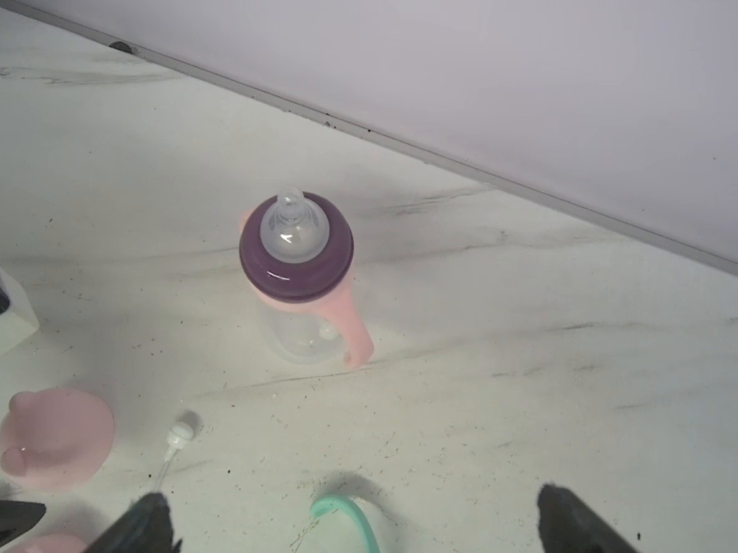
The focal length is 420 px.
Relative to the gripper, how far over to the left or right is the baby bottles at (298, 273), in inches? 1.2 inches to the left
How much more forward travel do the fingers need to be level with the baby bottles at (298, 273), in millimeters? about 148 millimeters
